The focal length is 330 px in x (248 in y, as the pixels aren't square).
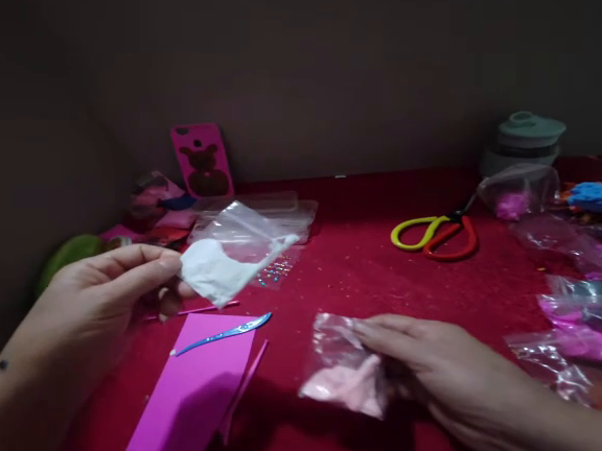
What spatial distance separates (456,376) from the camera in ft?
0.63

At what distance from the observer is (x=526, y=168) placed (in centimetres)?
46.1

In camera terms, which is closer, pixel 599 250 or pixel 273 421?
pixel 273 421

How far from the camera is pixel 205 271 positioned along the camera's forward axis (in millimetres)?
208

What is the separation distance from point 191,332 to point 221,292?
17.0 centimetres

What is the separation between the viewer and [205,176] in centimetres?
52.6

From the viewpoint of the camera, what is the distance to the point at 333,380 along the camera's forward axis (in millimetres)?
227

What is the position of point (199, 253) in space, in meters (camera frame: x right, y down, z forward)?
(-0.069, 0.025, 0.215)

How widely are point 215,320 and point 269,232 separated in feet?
0.61

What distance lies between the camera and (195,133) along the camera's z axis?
496 millimetres

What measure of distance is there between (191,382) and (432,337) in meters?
0.21

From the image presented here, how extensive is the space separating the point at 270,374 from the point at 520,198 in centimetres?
37.8

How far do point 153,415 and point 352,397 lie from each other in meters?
0.17

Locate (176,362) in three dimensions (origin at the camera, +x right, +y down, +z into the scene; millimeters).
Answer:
(-120, 174, 303)

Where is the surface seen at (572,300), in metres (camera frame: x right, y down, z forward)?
(0.232, 0.086, 0.315)

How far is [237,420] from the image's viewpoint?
0.26 m

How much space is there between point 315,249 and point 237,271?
22.2 cm

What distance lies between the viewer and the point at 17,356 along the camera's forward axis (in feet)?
0.50

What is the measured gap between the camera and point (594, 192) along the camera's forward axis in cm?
36.9
